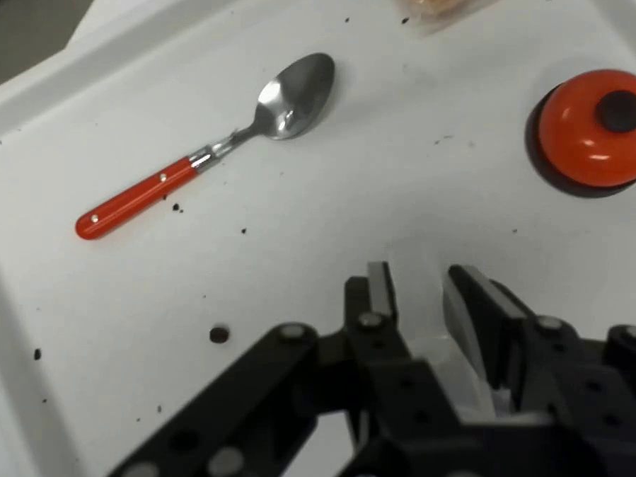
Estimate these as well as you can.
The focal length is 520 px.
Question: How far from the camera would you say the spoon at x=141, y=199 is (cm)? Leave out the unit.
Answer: 32.6

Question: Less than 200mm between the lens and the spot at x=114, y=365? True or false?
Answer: false

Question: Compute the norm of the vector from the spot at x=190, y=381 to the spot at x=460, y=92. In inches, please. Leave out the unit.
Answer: 9.5

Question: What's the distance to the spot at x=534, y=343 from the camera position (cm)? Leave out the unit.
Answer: 11.9

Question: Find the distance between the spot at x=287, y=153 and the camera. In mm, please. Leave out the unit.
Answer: 328

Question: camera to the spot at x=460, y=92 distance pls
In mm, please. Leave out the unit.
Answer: 323

